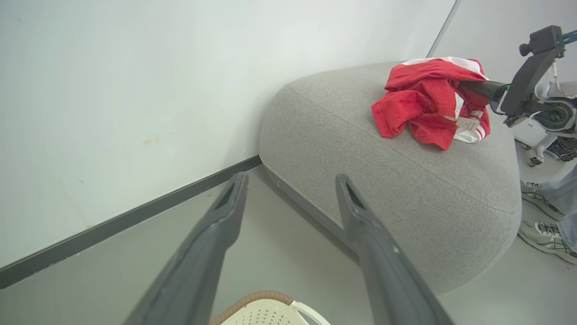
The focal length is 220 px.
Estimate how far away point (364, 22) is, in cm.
68.4
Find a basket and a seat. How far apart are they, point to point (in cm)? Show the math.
Basket: at (266, 311), depth ≈ 35.4 cm
Seat: at (405, 189), depth ≈ 38.1 cm
Gap across the image ≈ 31.0 cm
Depth gap = 38.1 - 35.4 = 2.7 cm
Straight-line distance = √(gap across the image² + depth gap²) = √(31.0² + 2.7²) = 31.1 cm
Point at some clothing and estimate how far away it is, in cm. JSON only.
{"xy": [424, 104], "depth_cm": 37.2}
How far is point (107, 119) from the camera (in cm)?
34.6
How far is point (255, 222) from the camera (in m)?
0.595
